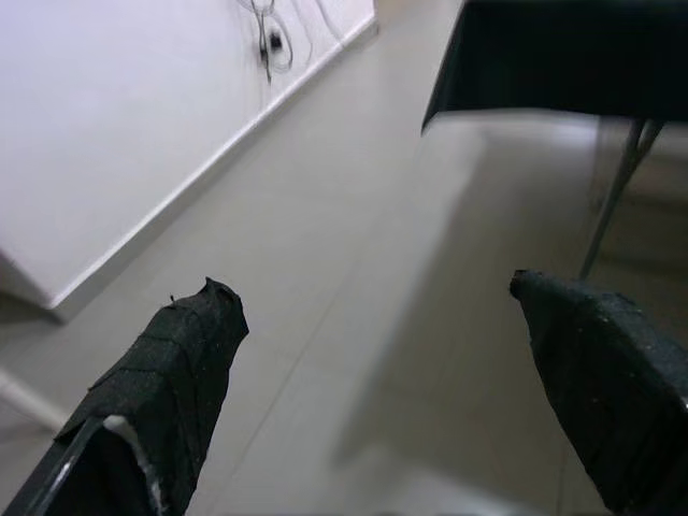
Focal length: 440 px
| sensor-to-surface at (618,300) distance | 7.8 cm |
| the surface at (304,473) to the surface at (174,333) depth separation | 74.5 cm |
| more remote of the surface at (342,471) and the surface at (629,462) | the surface at (342,471) |
